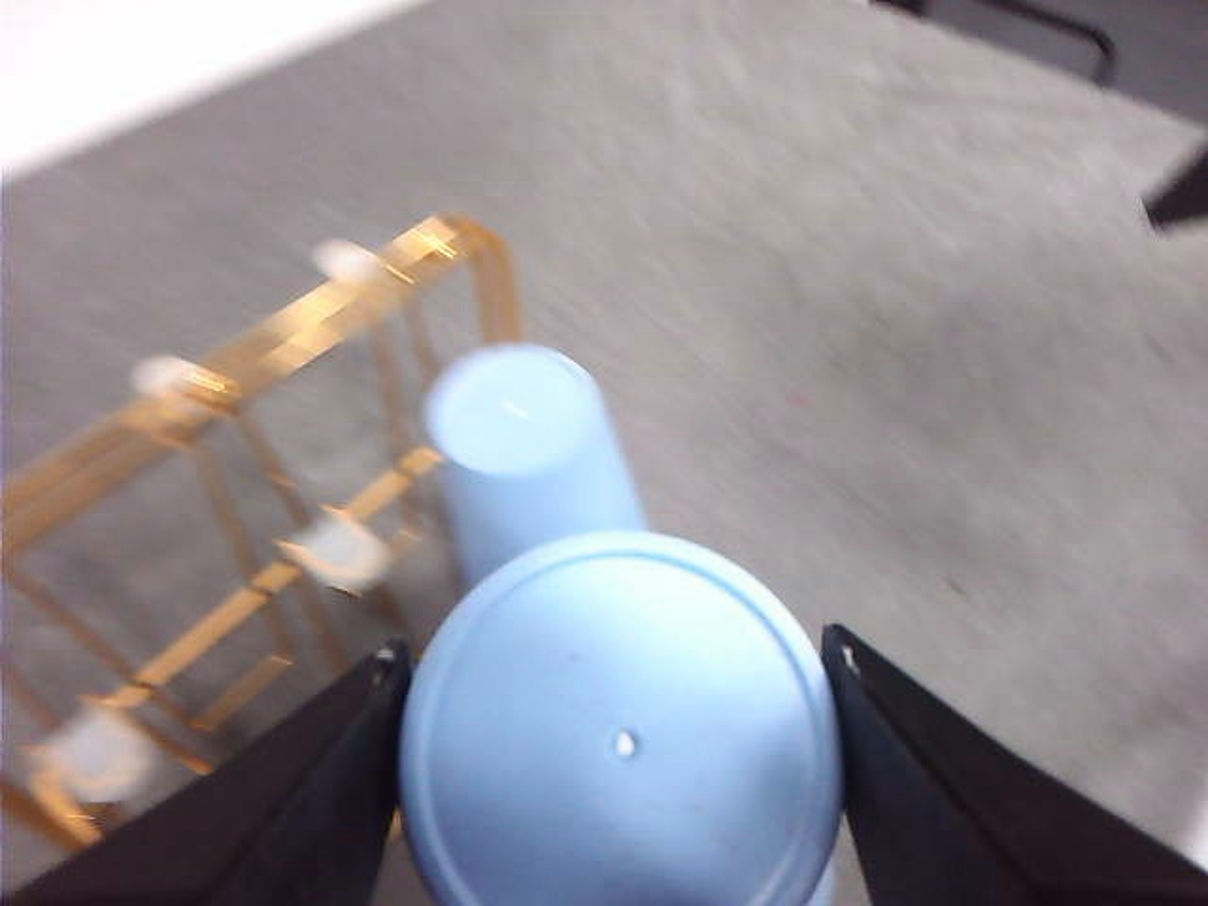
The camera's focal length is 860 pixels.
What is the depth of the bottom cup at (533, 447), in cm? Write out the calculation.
Physical size ≈ 6.3 cm
Opposite edges: (440, 480), (611, 421)
Apparent size = sqrt((611 - 440)^2 + (480 - 421)^2) = 181 px
Distance from the camera = focal length * physical size / apparent size = 860 * 6.3 / 181 = 29.9 cm
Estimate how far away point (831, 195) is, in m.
0.623
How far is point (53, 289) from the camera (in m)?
0.533
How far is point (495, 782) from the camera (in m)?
0.102
